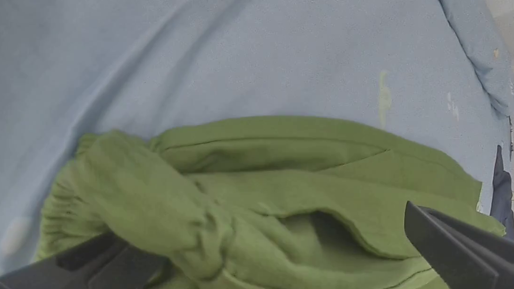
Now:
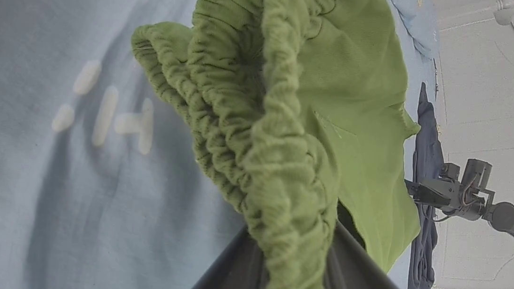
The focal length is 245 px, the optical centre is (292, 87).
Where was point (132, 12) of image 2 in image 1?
[75, 125]
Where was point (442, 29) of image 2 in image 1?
out of view
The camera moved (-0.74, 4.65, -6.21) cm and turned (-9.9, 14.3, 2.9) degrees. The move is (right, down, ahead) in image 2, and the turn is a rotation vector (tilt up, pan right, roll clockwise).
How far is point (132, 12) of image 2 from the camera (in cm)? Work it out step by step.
In image 1: (75, 125)
Lens distortion: too large to triangulate
Estimated depth ~ 11.1 cm
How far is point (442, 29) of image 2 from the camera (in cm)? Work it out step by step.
In image 1: out of view, so can't triangulate
Estimated depth ~ 120.3 cm
